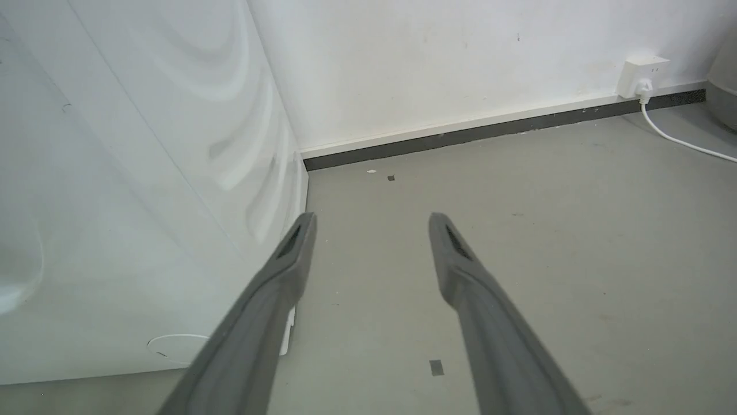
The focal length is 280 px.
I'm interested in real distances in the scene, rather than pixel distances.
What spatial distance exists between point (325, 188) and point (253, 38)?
1.195 ft

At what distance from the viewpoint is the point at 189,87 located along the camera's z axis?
0.29 m

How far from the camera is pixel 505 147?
74.4 cm

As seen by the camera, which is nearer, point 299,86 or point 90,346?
point 90,346

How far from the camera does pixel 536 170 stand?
2.180ft

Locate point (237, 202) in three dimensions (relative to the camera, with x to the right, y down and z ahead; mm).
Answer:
(-158, -3, 350)

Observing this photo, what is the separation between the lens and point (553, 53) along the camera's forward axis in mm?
655

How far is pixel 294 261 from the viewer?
85 mm

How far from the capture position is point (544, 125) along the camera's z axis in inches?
30.15

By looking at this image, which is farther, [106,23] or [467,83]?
[467,83]

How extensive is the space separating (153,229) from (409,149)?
65.2 cm

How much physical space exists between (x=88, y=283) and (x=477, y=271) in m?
0.36

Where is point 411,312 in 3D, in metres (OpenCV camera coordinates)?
(0.077, 0.180, 0.472)

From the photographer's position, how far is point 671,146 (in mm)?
645

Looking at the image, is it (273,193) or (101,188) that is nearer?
(101,188)

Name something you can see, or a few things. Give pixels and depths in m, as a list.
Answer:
- white socket box (642, 75): 0.662 m
- dark skirting (489, 129): 0.762 m

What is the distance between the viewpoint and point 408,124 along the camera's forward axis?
0.74 metres

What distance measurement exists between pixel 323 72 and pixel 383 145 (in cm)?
23.7
